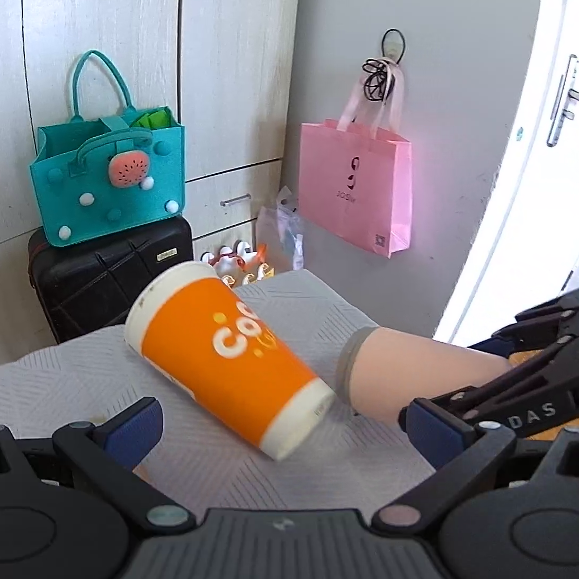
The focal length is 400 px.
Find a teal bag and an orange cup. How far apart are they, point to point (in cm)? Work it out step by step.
Teal bag: at (109, 174), depth ~ 60.9 cm
Orange cup: at (189, 322), depth ~ 24.9 cm
Gap across the image ~ 33.6 cm
Depth gap = 60.9 - 24.9 = 36.0 cm
Distance = sqrt(gap across the image**2 + depth gap**2) = sqrt(33.6**2 + 36.0**2) = 49.2 cm
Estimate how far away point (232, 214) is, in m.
1.162
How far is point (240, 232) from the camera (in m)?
1.225
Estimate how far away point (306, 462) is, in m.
0.255
